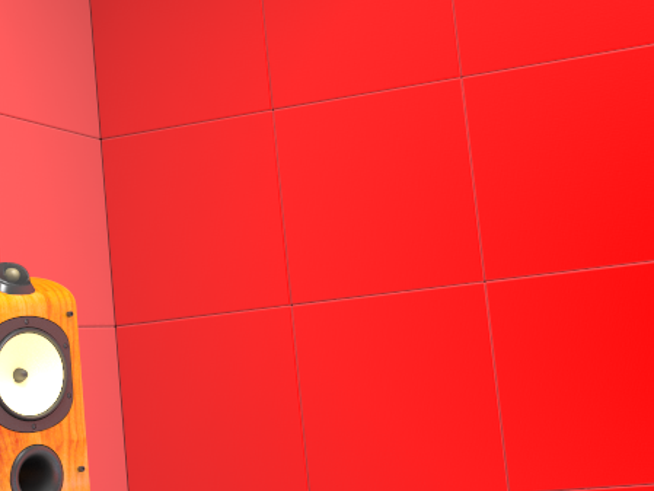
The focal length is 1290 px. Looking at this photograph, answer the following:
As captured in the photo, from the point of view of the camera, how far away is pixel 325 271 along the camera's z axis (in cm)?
322

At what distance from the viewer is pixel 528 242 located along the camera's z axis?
3.04 meters

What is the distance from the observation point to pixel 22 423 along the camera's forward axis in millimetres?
2035

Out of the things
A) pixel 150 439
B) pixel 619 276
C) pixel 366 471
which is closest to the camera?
pixel 619 276

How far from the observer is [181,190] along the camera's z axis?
3.37 m

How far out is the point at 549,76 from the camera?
3.04m

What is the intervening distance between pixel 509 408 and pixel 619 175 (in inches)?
23.8

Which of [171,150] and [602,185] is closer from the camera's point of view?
[602,185]

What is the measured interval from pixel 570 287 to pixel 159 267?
1073mm

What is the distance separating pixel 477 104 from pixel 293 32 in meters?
0.52

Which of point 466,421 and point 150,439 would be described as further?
point 150,439

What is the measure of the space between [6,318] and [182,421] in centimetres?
134

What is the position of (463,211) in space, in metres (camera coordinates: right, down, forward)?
(0.33, -0.08, 3.10)

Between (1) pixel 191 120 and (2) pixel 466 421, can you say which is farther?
(1) pixel 191 120

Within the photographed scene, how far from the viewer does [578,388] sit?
9.78 feet

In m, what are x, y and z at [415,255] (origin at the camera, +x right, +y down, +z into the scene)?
(0.22, 0.02, 3.14)

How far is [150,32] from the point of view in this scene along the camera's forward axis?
11.2 feet

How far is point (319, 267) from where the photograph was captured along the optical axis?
3.22 meters

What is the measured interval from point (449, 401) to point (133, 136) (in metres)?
1.10

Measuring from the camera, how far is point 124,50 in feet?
11.3

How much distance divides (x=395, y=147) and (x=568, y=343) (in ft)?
2.08

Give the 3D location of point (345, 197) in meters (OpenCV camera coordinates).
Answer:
(0.05, -0.12, 3.21)

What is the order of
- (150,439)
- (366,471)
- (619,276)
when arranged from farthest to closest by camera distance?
(150,439) → (366,471) → (619,276)
